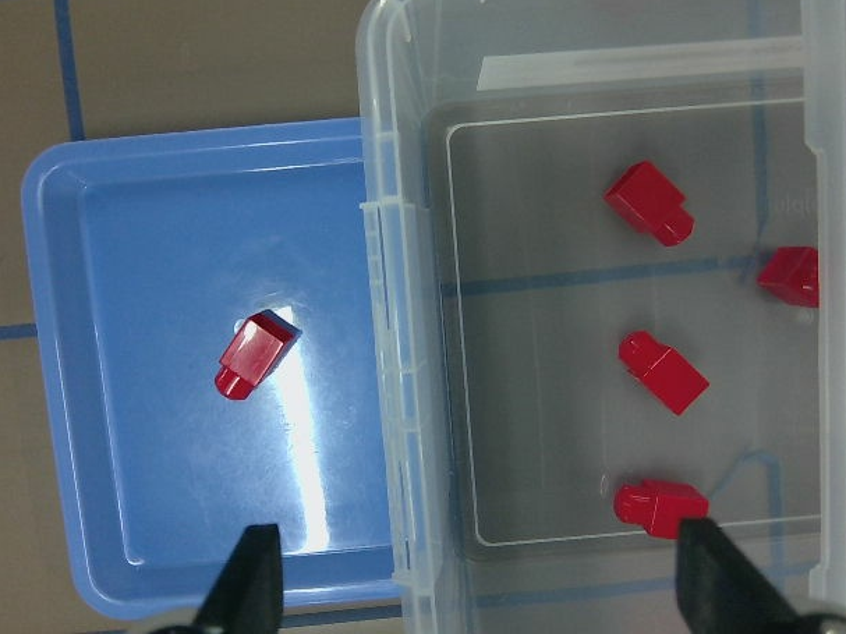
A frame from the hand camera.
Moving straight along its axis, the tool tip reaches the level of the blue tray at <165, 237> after 308 mm.
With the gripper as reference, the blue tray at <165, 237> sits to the left.
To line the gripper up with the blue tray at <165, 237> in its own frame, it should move 199 mm left and 69 mm up.
